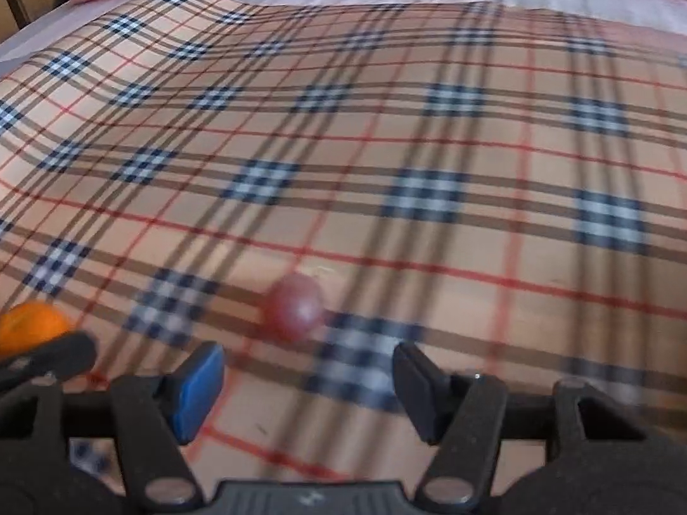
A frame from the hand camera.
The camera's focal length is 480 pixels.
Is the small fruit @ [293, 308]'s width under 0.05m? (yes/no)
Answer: Yes.
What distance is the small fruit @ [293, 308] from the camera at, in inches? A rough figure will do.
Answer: Looks like 8in.
